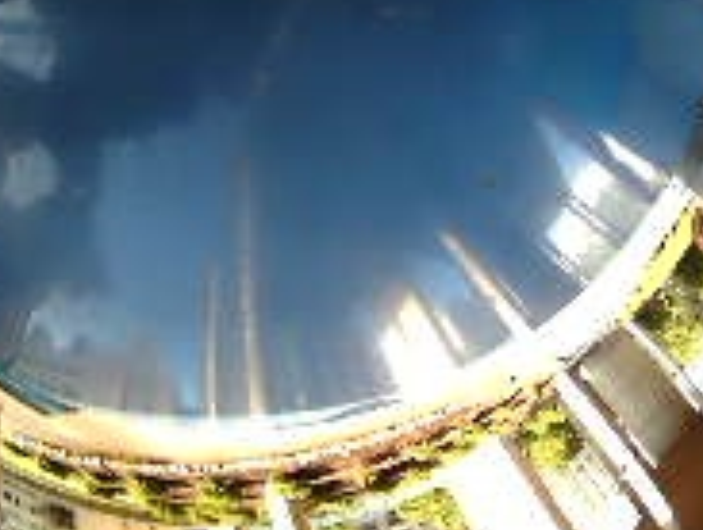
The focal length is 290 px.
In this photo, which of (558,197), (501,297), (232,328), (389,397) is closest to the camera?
(232,328)

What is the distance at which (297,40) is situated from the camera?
55 mm

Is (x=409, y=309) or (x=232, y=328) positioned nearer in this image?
(x=232, y=328)

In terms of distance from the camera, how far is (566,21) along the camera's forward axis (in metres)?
0.071

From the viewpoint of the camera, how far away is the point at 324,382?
0.660ft

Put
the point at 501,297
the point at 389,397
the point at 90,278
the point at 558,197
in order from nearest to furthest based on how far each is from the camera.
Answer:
the point at 90,278 < the point at 558,197 < the point at 501,297 < the point at 389,397

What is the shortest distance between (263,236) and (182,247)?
0.090 feet

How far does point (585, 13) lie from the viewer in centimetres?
7.0

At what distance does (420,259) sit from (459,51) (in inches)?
3.49

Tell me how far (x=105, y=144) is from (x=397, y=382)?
0.845 ft

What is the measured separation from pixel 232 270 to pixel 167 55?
0.074 m

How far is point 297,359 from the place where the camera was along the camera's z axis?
0.165m

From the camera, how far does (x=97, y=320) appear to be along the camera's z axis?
0.343 feet

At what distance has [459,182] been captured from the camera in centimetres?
10.9

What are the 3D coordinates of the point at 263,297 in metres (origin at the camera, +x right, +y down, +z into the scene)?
(-0.035, 0.014, 0.118)

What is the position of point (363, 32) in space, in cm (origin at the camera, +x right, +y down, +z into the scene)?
(0.4, -5.8, 5.8)

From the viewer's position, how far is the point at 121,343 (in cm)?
11.9

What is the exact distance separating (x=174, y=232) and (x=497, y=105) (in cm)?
12.1

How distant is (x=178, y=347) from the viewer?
0.421ft

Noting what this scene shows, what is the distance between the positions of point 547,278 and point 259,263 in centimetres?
23.9

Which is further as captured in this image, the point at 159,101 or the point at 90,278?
the point at 90,278

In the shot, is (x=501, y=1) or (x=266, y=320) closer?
(x=501, y=1)

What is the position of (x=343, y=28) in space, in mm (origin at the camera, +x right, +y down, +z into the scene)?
(-1, -57, 56)
